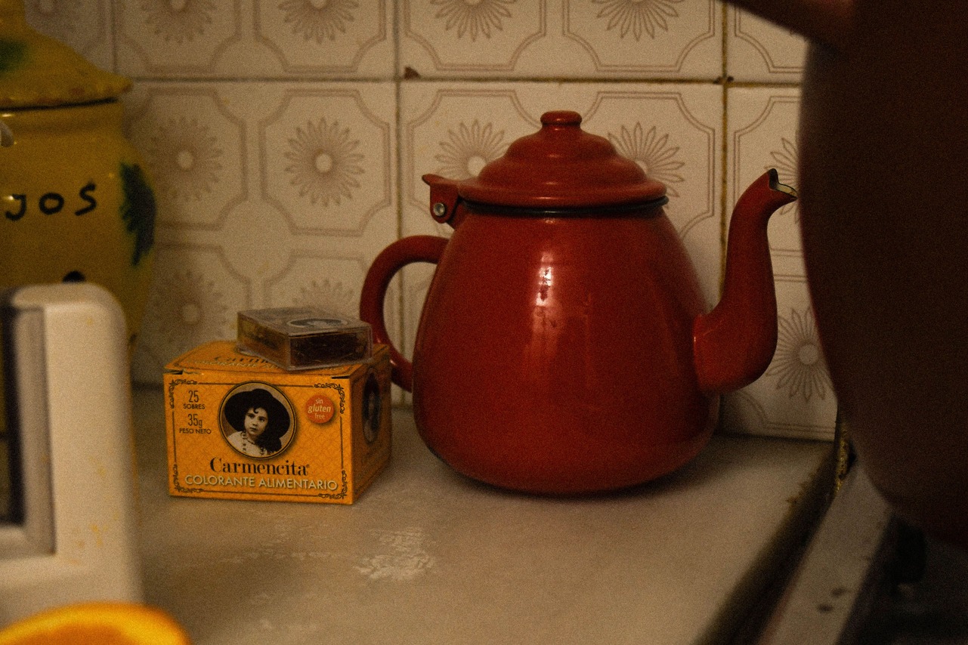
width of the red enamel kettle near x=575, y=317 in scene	163 mm
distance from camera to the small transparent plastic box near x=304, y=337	715 mm
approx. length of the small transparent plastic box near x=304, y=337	56 mm
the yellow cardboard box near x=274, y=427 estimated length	94 mm
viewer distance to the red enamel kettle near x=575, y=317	694 mm
